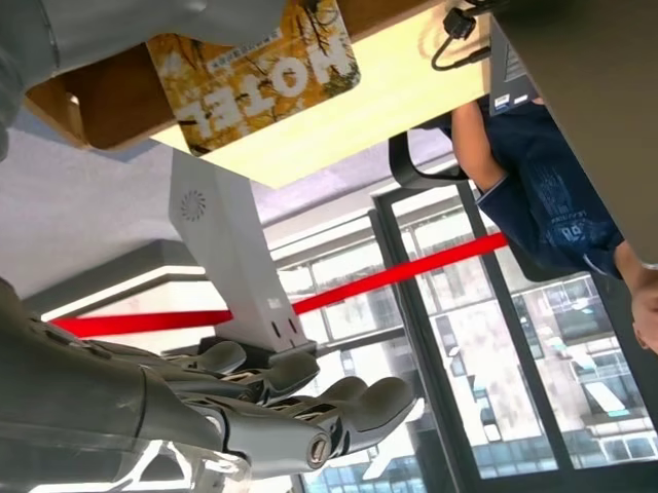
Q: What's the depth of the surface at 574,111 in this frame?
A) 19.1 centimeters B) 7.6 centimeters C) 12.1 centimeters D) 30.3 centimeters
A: D
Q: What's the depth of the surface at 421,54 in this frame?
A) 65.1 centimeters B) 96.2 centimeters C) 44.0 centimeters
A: C
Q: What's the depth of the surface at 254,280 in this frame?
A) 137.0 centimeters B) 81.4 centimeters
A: A
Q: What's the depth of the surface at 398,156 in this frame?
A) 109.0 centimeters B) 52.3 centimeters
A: A
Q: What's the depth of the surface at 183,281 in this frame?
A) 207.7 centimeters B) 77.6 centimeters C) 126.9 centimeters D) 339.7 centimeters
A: D
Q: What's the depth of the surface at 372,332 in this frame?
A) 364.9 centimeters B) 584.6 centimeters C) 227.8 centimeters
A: A
